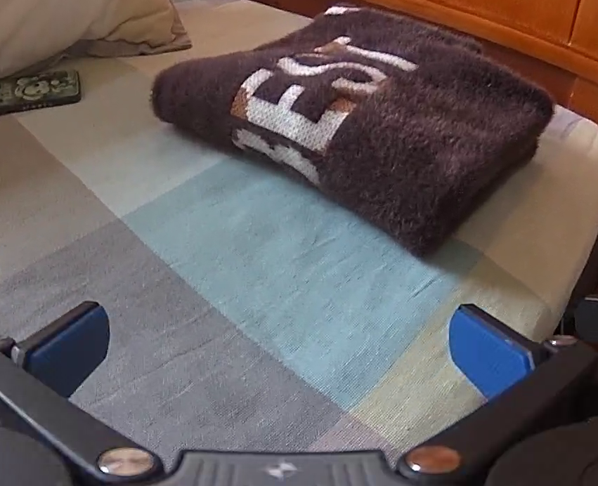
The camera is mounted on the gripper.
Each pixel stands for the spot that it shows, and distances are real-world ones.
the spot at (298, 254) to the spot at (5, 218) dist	11.4 in
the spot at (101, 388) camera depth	13.0 in
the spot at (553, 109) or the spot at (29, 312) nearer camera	The spot at (29, 312)
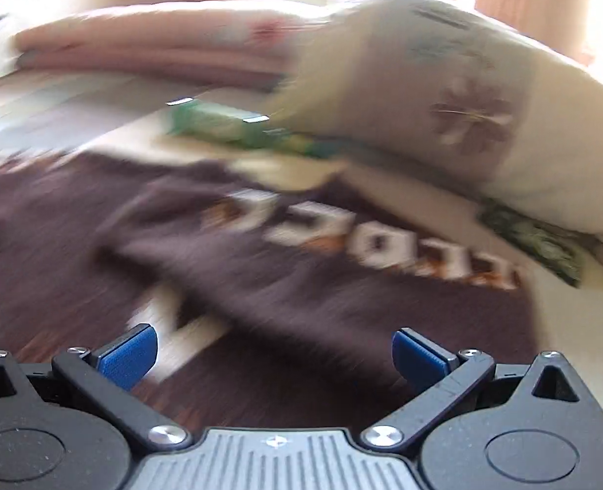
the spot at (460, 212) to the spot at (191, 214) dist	13.9 in
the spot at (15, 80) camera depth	32.9 in
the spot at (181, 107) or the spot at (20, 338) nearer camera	The spot at (20, 338)
